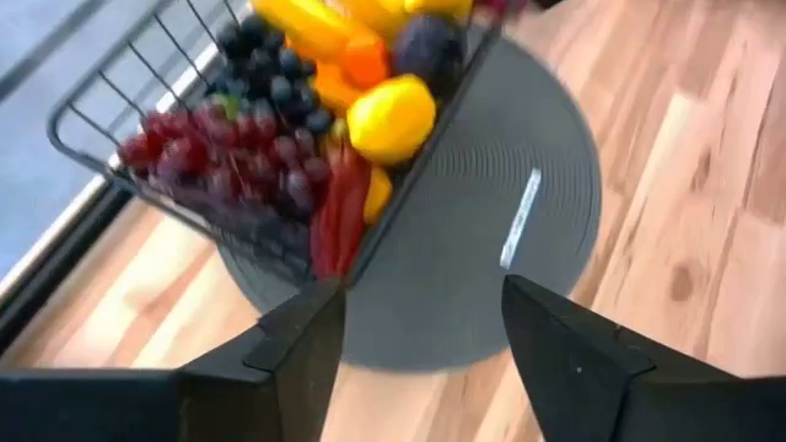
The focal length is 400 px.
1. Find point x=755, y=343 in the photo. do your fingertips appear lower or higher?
higher
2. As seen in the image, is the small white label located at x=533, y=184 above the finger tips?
yes
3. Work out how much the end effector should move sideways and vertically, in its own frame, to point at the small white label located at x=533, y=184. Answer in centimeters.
right 11.7 / down 3.6
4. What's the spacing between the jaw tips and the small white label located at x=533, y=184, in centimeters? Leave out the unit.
29.2
